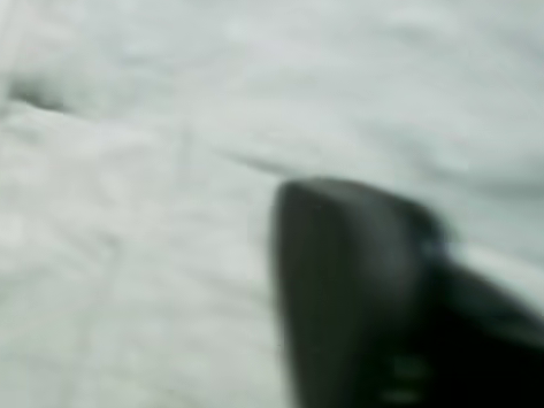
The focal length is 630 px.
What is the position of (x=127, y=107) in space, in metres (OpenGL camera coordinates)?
(-0.047, 0.031, -0.200)

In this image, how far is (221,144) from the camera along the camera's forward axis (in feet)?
0.66

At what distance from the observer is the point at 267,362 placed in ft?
0.62

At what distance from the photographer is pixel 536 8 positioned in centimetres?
20.9

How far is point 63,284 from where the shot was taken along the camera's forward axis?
19.0cm

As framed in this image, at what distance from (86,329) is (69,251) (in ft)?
0.09

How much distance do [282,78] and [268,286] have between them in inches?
2.54

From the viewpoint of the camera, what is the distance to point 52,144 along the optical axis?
198mm

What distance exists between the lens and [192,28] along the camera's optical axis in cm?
20.5

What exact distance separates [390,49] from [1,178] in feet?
0.42

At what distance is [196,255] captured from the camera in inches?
7.60

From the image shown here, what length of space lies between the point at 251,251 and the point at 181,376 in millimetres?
44

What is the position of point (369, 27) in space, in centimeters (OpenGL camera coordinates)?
(2.7, 5.2, -20.6)

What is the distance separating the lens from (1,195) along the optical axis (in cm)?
19.4

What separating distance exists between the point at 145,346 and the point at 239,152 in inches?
2.64

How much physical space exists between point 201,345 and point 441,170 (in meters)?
0.09

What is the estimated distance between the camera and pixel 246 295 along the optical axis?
191mm

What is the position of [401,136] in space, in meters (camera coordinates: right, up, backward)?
(0.036, 0.019, -0.204)
